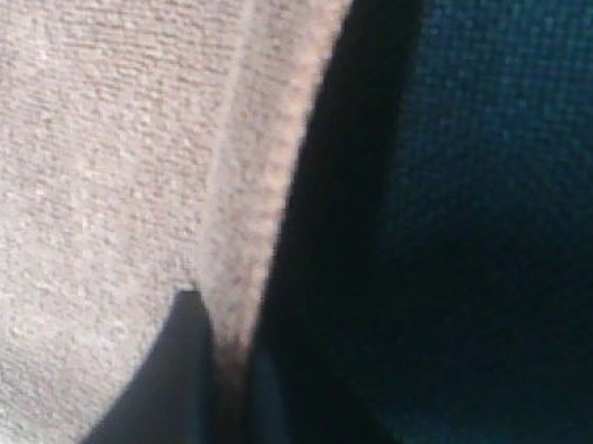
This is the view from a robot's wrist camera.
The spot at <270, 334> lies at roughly 4.0 inches from the camera.
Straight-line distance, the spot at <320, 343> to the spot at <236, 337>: 0.6 inches.
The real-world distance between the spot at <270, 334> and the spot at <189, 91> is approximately 1.5 inches.
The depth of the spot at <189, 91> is 4.5 inches.
